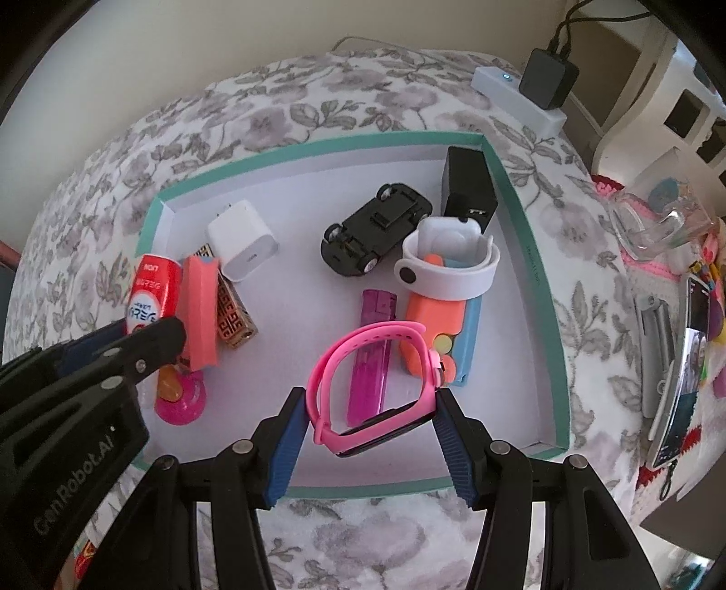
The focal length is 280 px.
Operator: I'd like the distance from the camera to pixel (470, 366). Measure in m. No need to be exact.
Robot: 0.15 metres.
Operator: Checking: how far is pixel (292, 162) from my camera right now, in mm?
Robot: 192 millimetres.
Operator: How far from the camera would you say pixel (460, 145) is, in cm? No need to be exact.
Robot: 18 centimetres.
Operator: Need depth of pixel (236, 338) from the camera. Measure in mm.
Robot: 159 millimetres.
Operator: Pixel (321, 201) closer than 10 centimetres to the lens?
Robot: No.
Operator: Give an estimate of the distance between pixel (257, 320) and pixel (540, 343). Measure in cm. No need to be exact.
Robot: 19 centimetres.
